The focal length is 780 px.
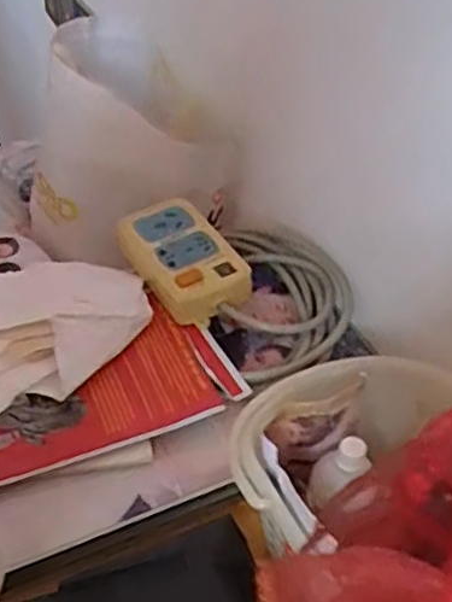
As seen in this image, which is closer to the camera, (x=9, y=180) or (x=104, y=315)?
(x=104, y=315)

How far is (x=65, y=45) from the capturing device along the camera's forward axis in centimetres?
89.4

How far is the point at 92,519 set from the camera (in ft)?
1.75

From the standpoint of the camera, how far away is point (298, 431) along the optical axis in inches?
20.09

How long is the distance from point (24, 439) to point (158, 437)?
10.0 cm

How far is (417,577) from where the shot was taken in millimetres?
190

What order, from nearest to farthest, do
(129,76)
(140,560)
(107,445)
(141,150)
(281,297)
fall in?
(140,560)
(107,445)
(281,297)
(141,150)
(129,76)

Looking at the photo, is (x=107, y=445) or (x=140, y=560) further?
(x=107, y=445)

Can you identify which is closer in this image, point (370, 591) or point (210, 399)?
point (370, 591)

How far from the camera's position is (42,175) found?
90.2 centimetres

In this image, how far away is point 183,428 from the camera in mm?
581

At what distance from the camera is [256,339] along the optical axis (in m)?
0.67

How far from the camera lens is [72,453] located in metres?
0.57

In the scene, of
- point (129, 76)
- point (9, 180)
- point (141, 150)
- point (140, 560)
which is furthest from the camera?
point (9, 180)

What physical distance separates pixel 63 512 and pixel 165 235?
263mm

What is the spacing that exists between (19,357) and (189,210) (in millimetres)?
213

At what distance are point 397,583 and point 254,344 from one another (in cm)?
48.2

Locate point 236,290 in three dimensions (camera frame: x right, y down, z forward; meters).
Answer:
(0.009, -0.009, 0.652)

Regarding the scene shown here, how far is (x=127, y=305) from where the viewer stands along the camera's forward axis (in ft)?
2.09

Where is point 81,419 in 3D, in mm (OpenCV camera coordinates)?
(-110, 90, 585)

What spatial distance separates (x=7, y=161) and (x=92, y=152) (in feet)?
0.97

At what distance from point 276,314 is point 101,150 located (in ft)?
0.97

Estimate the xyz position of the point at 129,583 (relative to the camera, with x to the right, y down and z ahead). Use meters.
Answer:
(-0.063, 0.186, 0.498)
